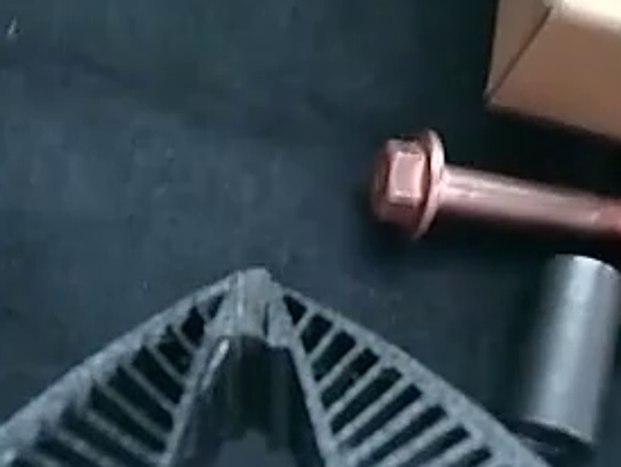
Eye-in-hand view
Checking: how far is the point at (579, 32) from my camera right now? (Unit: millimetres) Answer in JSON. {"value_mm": 180}
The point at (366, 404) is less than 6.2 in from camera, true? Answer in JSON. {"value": true}
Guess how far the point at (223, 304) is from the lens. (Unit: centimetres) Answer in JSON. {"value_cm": 12.3}
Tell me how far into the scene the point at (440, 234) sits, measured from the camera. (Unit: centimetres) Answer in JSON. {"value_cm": 19.9}
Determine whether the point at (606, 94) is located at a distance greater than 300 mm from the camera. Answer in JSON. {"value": false}
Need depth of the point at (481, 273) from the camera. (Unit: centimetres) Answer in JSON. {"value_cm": 19.8}
